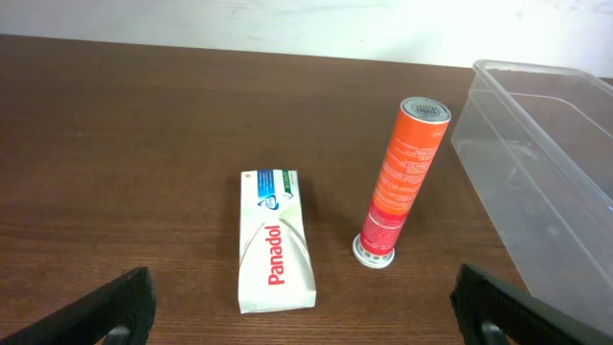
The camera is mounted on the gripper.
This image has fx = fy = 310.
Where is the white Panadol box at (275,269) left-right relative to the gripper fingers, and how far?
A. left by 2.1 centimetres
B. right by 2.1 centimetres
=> A
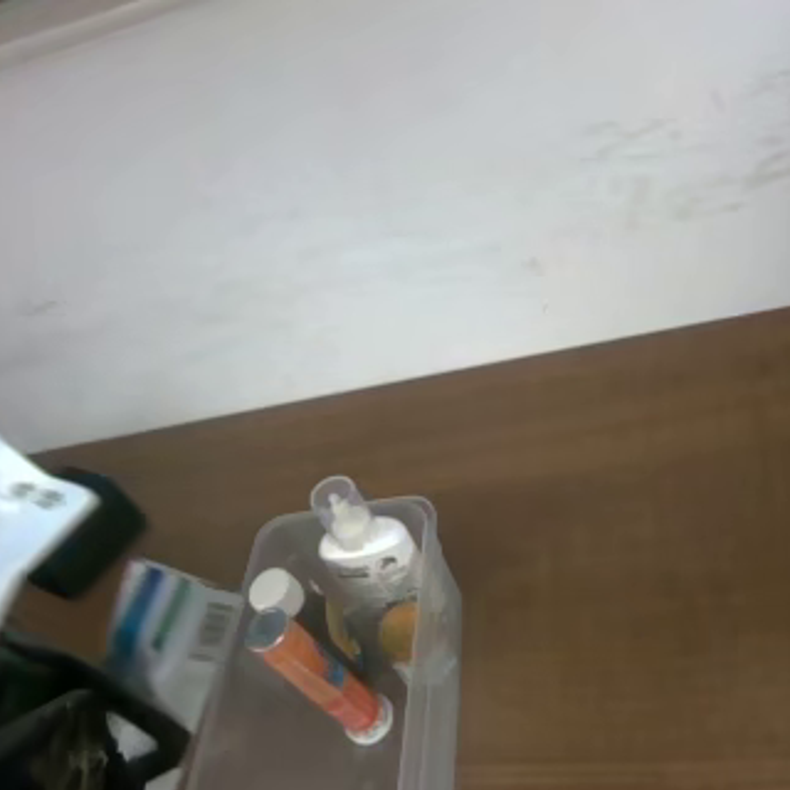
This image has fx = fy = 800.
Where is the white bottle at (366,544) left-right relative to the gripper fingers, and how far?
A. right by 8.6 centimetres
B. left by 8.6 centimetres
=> B
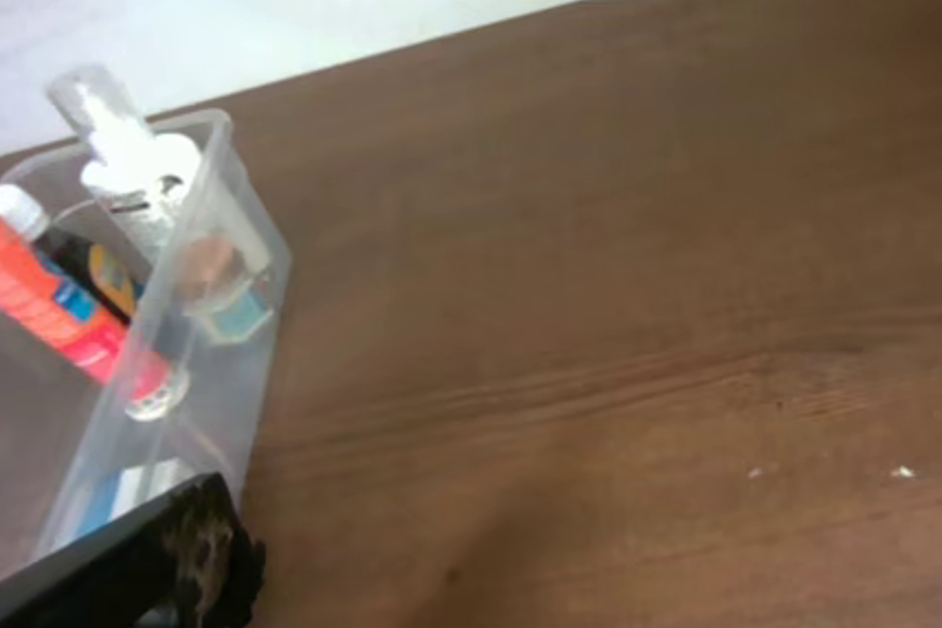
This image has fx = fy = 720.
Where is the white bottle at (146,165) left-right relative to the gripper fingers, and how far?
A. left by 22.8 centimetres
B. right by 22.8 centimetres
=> A
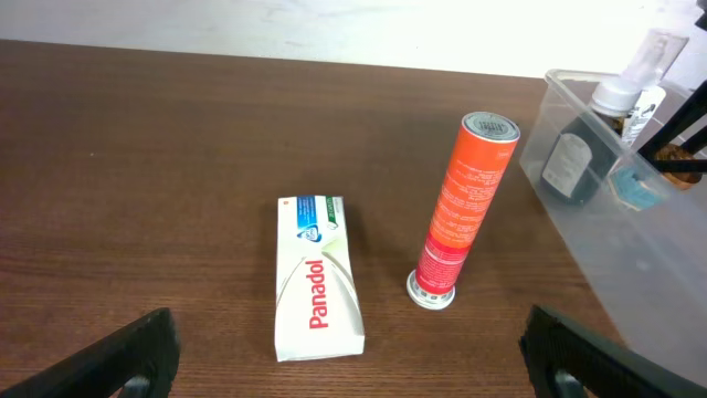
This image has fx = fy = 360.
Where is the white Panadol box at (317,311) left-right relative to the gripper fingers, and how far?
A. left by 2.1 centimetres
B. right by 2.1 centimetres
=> A
